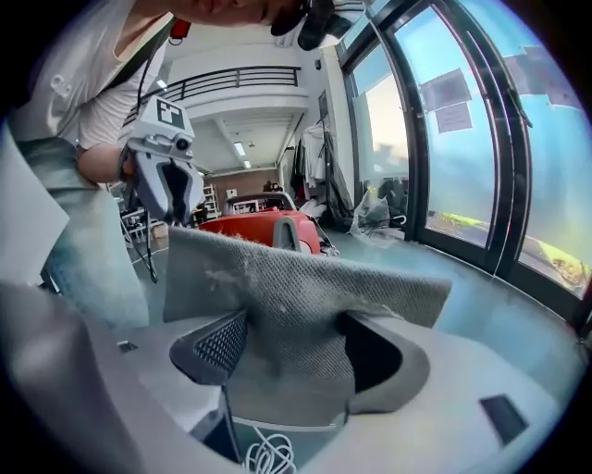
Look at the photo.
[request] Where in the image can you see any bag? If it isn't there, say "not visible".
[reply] (x=305, y=306)
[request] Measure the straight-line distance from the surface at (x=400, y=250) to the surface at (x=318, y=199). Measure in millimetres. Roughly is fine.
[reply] 1343 millimeters
